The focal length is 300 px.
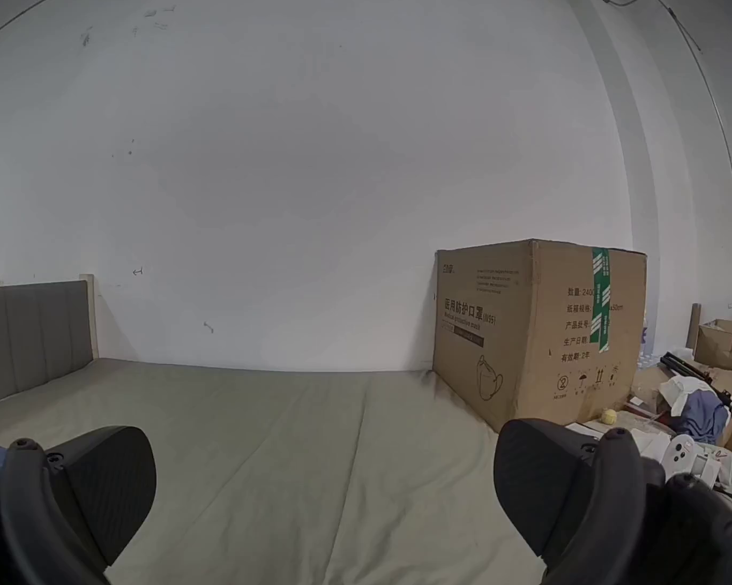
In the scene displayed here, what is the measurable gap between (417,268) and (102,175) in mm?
1498

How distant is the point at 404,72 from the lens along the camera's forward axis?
116.4cm

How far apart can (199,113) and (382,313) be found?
117.1cm

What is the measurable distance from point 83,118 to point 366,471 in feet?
6.307

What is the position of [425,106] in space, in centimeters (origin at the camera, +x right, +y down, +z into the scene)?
(28.9, -81.7, 119.1)

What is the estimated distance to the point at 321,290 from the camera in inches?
46.61

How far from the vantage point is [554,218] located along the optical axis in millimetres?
1311

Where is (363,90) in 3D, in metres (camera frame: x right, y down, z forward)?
(0.014, -0.874, 1.144)

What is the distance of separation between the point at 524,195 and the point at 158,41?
1.987m

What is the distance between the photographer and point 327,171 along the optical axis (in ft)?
3.775

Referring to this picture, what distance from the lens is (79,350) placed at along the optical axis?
86.8 cm

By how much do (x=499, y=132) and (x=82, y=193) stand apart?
201.0 cm

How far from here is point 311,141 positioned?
3.705 ft

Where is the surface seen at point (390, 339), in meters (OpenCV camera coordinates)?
(0.104, 0.192, 1.247)

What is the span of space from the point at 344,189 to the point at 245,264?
0.494m

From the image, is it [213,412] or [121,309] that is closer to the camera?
[213,412]

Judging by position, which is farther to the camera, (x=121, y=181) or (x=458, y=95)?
(x=458, y=95)

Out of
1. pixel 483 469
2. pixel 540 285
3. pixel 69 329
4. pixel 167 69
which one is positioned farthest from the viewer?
pixel 167 69

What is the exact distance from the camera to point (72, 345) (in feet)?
2.706

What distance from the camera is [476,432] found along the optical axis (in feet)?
2.386

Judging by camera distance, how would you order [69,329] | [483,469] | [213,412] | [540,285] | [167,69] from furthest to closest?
[167,69] > [69,329] > [213,412] > [540,285] > [483,469]

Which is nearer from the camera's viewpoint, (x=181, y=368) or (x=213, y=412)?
(x=213, y=412)

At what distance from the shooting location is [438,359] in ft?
4.036
